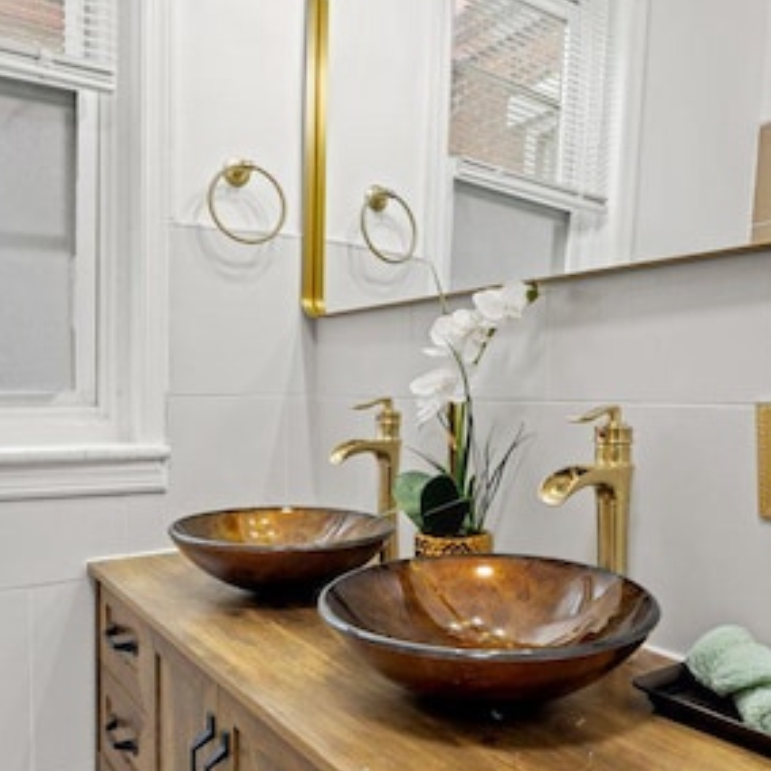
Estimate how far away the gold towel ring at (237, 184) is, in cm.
152.2
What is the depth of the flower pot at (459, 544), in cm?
107.3
